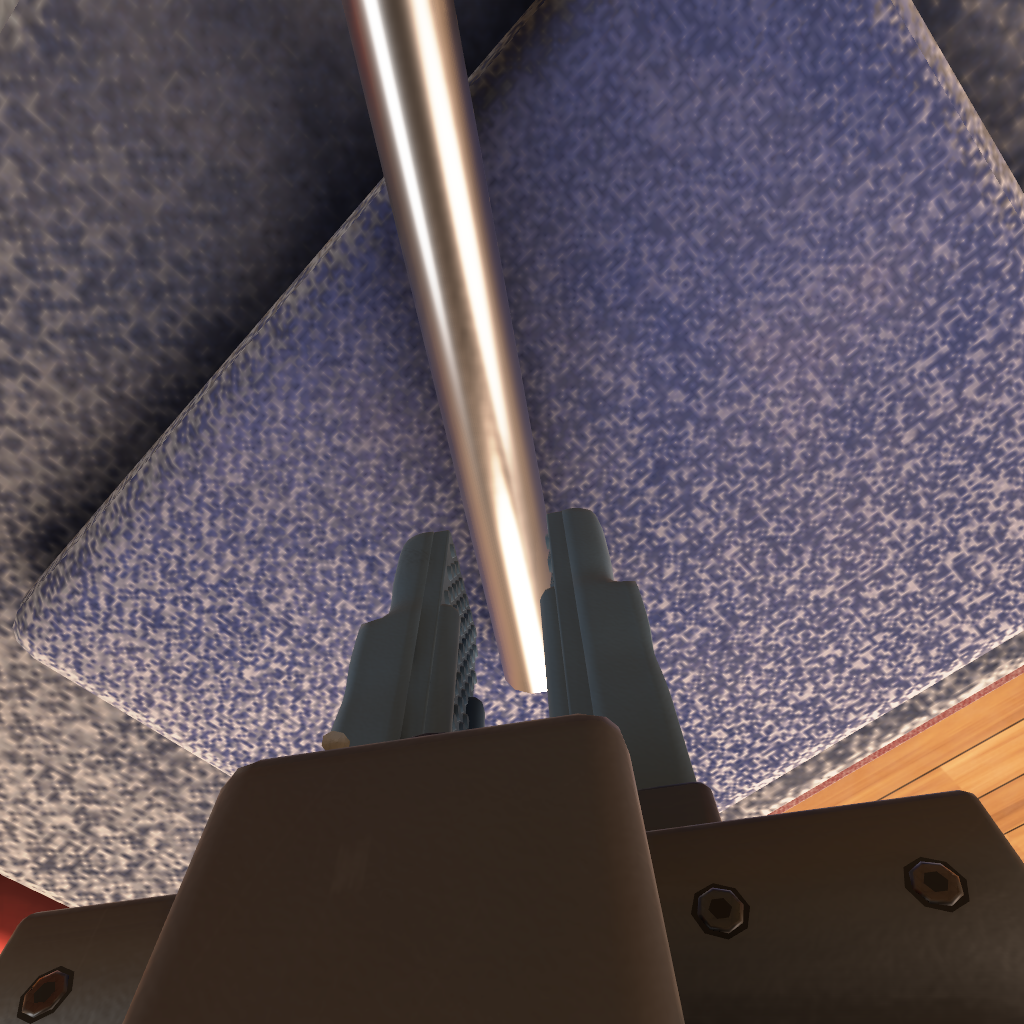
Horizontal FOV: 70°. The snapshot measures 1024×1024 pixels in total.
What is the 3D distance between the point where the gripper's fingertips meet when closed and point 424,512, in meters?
0.043

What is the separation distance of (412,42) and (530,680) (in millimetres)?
145

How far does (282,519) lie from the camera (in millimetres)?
192

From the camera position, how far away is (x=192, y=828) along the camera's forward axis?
0.289 meters

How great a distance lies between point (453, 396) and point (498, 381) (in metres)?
0.010

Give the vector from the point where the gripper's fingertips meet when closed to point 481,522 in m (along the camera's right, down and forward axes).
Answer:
(-0.007, -0.011, 0.015)

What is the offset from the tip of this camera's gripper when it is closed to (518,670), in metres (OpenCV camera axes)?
(0.002, 0.029, 0.036)

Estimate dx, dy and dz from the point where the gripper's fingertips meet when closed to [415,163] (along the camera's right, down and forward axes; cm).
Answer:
(-1.7, -7.8, -2.3)

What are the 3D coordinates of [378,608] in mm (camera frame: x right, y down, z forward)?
(-38, 27, 206)

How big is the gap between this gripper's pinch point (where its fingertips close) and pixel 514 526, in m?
0.017

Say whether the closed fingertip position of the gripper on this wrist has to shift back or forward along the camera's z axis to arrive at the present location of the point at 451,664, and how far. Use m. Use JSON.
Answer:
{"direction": "back", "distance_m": 0.042}

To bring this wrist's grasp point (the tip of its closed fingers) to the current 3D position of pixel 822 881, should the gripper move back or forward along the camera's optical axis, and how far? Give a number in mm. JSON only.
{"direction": "back", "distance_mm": 96}

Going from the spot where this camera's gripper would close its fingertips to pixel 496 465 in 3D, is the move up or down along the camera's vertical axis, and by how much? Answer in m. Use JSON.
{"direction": "up", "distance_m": 0.024}

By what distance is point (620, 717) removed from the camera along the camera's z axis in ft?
0.313

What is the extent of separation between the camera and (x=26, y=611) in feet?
0.691

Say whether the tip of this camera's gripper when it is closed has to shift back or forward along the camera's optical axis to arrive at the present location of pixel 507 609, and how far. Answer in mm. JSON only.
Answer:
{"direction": "forward", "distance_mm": 26}

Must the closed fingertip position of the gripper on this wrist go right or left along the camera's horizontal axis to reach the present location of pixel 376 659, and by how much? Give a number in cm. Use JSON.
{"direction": "left", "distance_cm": 2.1}

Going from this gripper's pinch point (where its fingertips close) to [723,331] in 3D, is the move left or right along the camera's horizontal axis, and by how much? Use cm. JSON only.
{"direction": "right", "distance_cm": 5.0}

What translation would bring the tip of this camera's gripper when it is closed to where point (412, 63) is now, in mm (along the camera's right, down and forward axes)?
(-17, -92, -31)
